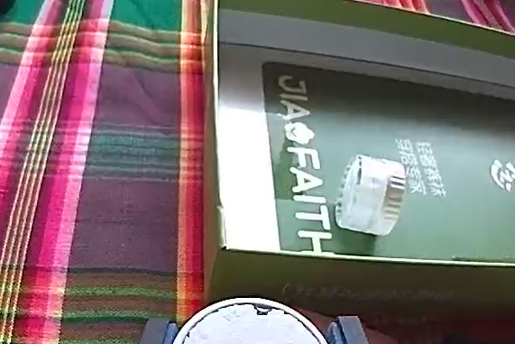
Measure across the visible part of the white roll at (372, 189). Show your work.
Actual size ≈ 2.7 cm
Endpoints: (362, 232), (380, 158)
Size in pixels = √((380 − 362)² + (232 − 158)²) = 76 px
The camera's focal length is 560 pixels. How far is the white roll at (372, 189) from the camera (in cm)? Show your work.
Distance = focal length × actual size / size in pixels = 560 × 2.7 / 76 = 19.9 cm
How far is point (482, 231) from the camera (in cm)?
22.1
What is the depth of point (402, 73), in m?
0.281
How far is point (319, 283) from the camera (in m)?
0.164
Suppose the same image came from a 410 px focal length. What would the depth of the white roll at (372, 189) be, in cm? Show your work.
Distance = focal length × actual size / size in pixels = 410 × 2.7 / 76 = 14.6 cm
